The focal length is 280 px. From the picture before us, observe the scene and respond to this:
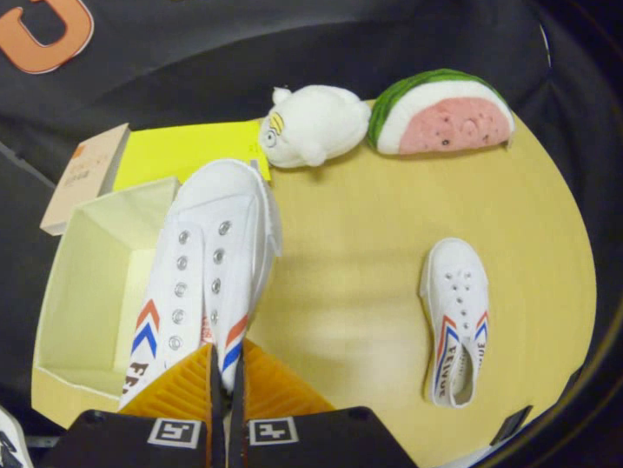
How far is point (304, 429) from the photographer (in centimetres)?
6.4

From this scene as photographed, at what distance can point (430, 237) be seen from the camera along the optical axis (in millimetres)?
389

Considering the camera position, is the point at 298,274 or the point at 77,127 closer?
the point at 298,274

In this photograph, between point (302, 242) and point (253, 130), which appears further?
point (253, 130)

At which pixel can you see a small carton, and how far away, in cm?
[89, 174], 40.5 cm

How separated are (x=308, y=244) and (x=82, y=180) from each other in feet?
1.477

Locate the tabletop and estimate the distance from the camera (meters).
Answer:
[350, 256], 0.394 meters

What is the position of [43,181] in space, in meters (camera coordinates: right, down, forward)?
(-0.874, -0.210, 0.596)

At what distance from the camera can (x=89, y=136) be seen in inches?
21.77

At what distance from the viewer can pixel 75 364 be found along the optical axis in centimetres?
24.2

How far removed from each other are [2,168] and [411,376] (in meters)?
1.140

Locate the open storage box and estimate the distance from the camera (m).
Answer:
(89, 282), 0.310 m

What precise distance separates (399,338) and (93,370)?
43.5cm

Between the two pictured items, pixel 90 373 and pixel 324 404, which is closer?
pixel 324 404

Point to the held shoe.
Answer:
[206,266]

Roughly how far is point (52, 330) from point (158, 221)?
0.245 metres

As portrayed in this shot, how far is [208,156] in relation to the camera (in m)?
0.436

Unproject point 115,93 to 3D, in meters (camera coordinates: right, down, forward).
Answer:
(-0.444, -0.406, 0.475)

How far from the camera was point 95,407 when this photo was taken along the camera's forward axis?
285 mm

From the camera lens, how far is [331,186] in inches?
18.01

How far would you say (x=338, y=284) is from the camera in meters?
0.377
